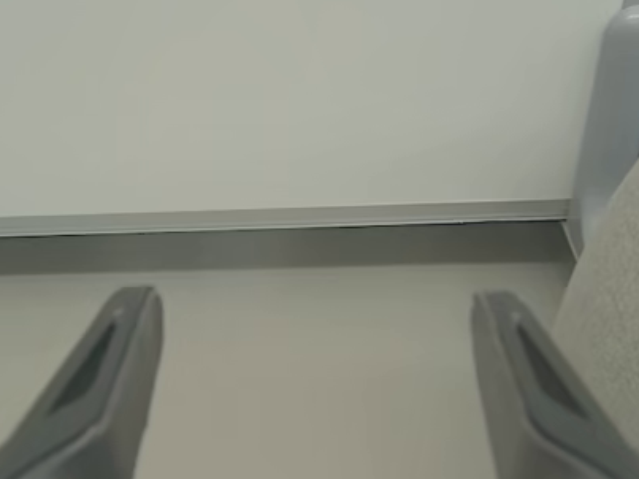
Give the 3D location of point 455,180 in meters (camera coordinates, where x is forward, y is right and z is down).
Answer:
(0.608, 0.105, -0.046)

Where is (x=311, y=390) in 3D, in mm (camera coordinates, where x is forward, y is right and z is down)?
(578, -6, 113)

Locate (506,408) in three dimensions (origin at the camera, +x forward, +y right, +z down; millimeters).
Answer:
(92, 22, 20)

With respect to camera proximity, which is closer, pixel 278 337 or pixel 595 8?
pixel 595 8

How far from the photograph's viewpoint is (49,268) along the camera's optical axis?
2.291 ft

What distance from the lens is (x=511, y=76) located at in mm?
552

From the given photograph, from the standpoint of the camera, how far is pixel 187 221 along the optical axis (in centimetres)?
63.0

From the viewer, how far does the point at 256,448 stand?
54.1 centimetres

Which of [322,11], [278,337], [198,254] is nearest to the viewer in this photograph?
[322,11]

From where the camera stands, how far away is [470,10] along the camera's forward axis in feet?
1.713

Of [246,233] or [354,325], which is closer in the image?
[354,325]

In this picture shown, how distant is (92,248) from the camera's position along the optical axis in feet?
2.363

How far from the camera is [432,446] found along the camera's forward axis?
1.758 ft

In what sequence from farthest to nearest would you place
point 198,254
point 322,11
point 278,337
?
point 198,254 → point 278,337 → point 322,11

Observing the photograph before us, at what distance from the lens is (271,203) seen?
24.42 inches

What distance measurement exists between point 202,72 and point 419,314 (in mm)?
257

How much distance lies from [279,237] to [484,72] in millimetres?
254

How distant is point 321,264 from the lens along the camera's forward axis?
0.686 m

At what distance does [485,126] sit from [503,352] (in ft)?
1.640

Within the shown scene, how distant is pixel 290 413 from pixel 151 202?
20.0 centimetres

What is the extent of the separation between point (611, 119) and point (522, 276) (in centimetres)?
16.2

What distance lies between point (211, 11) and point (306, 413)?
288 millimetres

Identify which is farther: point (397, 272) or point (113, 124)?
point (397, 272)
